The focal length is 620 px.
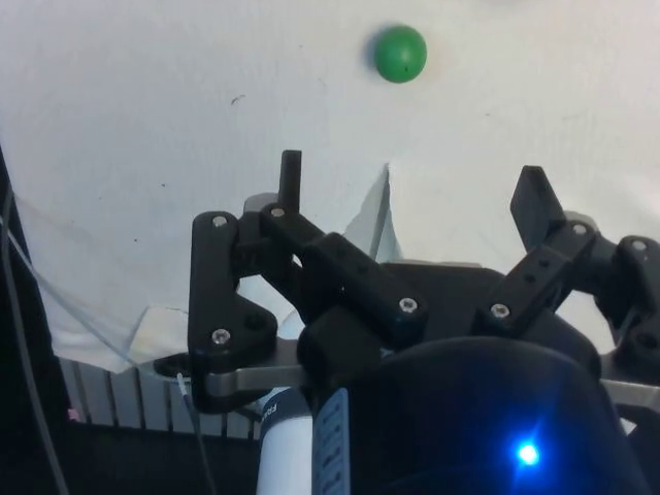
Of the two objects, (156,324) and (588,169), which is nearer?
(588,169)

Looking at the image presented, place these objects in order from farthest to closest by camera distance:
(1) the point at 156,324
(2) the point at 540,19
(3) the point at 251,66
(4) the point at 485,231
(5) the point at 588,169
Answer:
(1) the point at 156,324, (4) the point at 485,231, (5) the point at 588,169, (3) the point at 251,66, (2) the point at 540,19

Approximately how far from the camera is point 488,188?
613 mm

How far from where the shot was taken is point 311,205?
2.097 feet

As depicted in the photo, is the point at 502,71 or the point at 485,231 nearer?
the point at 502,71

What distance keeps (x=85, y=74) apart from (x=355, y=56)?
0.24 meters

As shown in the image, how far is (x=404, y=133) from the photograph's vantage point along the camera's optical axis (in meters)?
0.58

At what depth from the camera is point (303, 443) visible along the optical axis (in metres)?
0.61

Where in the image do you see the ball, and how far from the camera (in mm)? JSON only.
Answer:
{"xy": [400, 53], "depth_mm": 487}

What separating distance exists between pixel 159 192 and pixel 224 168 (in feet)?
0.25

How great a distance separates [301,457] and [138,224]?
0.29 meters

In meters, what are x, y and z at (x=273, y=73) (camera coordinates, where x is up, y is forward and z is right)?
(0.160, 0.545, -0.050)

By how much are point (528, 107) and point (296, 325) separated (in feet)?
1.10

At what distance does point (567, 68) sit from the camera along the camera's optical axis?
52.8 centimetres

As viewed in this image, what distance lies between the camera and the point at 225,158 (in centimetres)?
60.7

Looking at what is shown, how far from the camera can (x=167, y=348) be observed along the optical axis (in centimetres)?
80.0

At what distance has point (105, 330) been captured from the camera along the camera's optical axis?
2.591 ft

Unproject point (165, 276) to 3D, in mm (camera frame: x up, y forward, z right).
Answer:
(-21, 720, -191)
